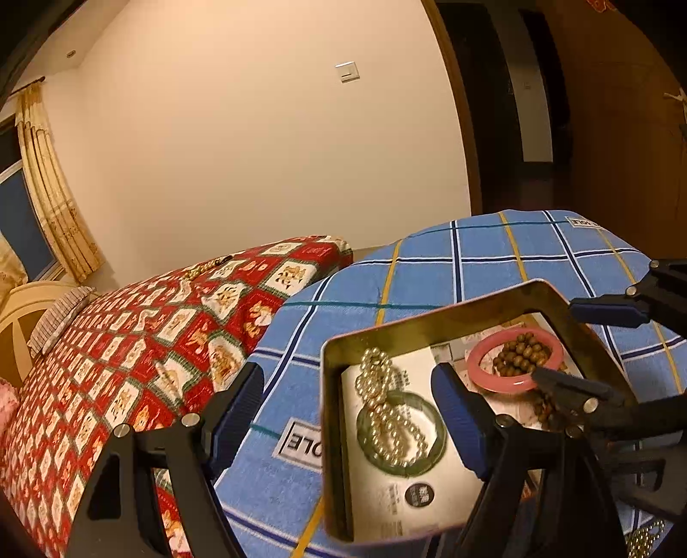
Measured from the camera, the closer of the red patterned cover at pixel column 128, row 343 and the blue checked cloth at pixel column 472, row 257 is the blue checked cloth.
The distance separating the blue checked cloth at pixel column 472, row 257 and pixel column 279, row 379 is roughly 254mm.
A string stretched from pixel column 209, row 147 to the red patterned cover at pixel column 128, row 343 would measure 1252mm.
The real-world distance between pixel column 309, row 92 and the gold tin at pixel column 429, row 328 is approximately 1258mm.
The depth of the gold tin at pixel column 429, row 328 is 204mm.
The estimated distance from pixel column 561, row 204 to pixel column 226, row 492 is 3063mm.
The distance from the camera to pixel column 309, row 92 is 958mm.
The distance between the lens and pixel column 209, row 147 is 1177mm.
